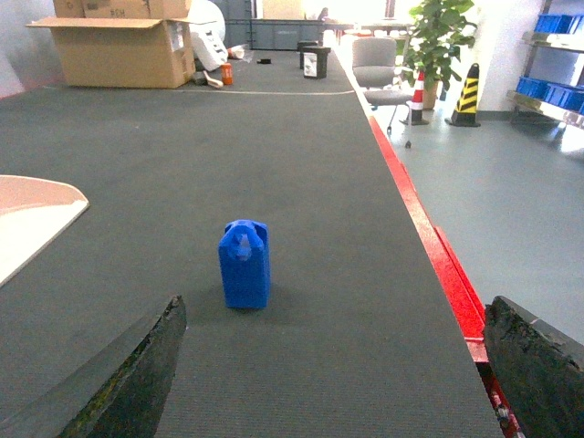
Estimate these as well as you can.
**Question:** Work out how far the spot at [91, 234] is from the camera's viewpoint. Answer in meters.
**Answer:** In this image, the depth of the spot at [91, 234] is roughly 0.537 m.

**Question:** So how far away from us is the beige plastic dustpan-shaped tray at [32, 220] in this picture? Answer in meters.
**Answer:** The camera is separated from the beige plastic dustpan-shaped tray at [32, 220] by 0.559 m.

**Question:** Measured from the camera, is the spot at [181, 422] farther than the spot at [234, 359]? Answer yes or no.
**Answer:** no

**Question:** Tell me the distance from the viewpoint to the spot at [81, 380]. Answer in meters.
**Answer:** The distance between the lens and the spot at [81, 380] is 0.067 m.

**Question:** closer to camera: the spot at [448, 321] or the spot at [110, 419]?
**Answer:** Depth-wise, of the spot at [448, 321] and the spot at [110, 419], the nearer is the spot at [110, 419].

**Question:** Tell me the distance from the viewpoint to the spot at [133, 359]. Answer in meters.
**Answer:** From the viewpoint of this photo, the spot at [133, 359] is 0.073 m away.

**Question:** What's the as-the-crow-flies distance from the spot at [181, 422] to the beige plastic dustpan-shaped tray at [32, 220]? Answer in meters.
**Answer:** The direct distance between the spot at [181, 422] and the beige plastic dustpan-shaped tray at [32, 220] works out to 0.446 m.

